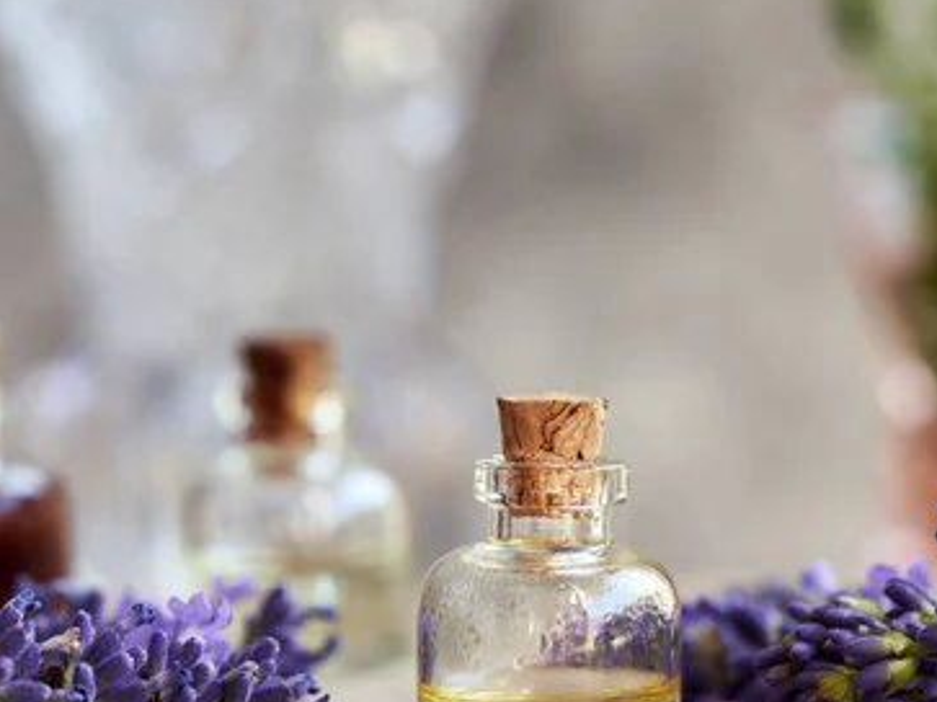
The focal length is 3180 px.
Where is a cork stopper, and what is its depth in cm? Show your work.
Position in the image: (285, 383)
Edges: (272, 442), (295, 334)
Span in pixels = √((295 − 272)² + (442 − 334)²) = 110 px
Physical span ≈ 1.7 cm
Depth = focal length × physical span / span in pixels = 3180 × 1.7 / 110 = 49.1 cm
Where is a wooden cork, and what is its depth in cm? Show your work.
Position in the image: (553, 447)
Edges: (551, 393), (558, 507)
Span in pixels = √((558 − 551)² + (507 − 393)²) = 114 px
Physical span ≈ 1.4 cm
Depth = focal length × physical span / span in pixels = 3180 × 1.4 / 114 = 39.1 cm
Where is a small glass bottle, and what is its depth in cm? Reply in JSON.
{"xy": [548, 631], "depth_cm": 37.8}
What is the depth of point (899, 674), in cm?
36.6
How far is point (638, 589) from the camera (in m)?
0.38
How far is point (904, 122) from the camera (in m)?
0.64
